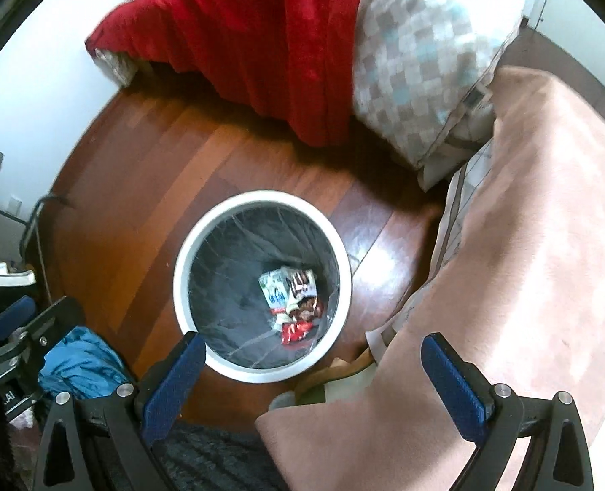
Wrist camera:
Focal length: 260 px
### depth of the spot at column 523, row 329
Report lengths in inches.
Around 4.3 in.

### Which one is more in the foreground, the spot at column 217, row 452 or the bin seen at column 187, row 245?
The spot at column 217, row 452, I think.

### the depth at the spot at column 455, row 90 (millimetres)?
Approximately 266 mm.

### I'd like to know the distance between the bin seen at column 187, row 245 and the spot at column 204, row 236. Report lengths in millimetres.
Somewhere around 28 mm.

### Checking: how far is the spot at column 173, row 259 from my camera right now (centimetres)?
About 66.2 cm.

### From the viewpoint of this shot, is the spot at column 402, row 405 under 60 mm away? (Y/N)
N

